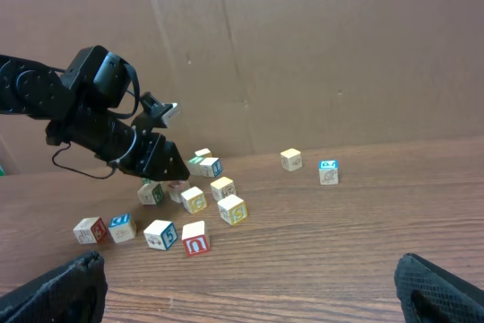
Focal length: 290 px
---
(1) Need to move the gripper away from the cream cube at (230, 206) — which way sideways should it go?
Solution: right
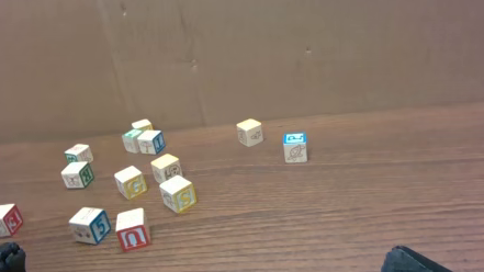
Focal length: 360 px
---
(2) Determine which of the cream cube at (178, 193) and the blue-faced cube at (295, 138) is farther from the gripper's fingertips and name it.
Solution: the blue-faced cube
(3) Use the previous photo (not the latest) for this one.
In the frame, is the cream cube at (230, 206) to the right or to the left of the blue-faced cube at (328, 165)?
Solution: left
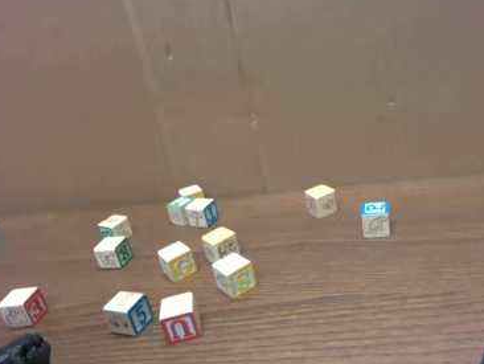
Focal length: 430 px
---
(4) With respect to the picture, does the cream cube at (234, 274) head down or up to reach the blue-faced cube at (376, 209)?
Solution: up
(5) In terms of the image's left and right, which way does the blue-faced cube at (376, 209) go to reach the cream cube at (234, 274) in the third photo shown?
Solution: left
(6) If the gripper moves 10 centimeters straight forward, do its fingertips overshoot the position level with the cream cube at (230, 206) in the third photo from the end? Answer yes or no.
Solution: no
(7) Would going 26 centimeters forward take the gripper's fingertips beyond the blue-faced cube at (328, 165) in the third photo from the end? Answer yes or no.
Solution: no
